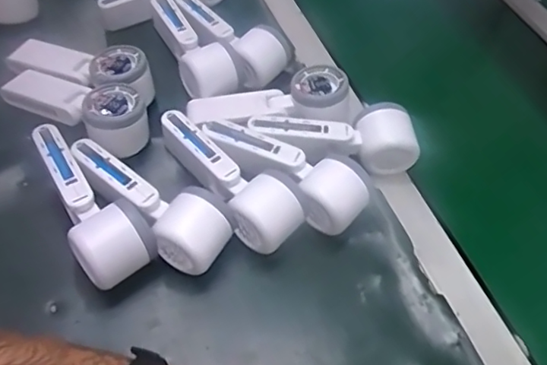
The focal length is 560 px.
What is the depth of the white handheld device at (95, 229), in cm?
50.0
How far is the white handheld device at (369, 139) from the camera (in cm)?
56.4
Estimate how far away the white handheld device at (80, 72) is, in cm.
60.3
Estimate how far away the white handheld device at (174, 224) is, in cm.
49.9
